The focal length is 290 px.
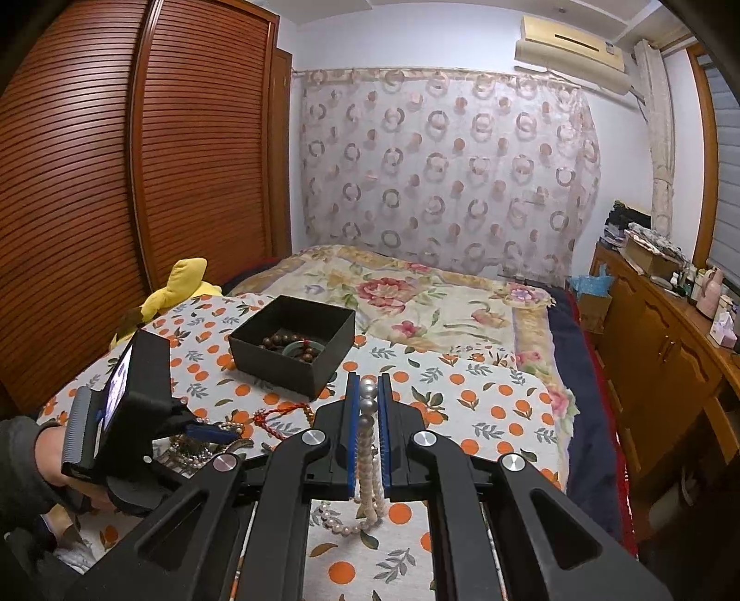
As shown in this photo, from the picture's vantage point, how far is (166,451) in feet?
0.751

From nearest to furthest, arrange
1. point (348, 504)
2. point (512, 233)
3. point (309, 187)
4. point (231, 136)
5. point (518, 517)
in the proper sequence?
point (518, 517) < point (348, 504) < point (231, 136) < point (512, 233) < point (309, 187)

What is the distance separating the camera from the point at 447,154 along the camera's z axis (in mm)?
1738

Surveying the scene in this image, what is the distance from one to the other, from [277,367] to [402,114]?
6.752 feet

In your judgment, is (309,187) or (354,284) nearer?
(354,284)

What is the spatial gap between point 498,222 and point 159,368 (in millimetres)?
2102

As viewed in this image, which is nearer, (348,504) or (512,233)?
(348,504)

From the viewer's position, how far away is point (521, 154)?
152.9cm

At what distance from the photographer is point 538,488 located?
0.169ft

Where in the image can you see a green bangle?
[296, 346]

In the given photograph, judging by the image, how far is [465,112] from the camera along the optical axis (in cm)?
153.8

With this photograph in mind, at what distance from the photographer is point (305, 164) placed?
6.936ft

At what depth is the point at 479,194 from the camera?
5.870 ft

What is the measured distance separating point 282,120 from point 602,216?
2547 mm

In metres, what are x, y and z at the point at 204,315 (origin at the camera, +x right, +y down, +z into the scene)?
(-0.311, 0.006, 0.478)

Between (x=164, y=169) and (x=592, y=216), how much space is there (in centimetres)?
249.1

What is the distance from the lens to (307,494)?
65 millimetres

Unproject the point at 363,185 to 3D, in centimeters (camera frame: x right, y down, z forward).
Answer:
(-3.8, -97.8, 205.2)
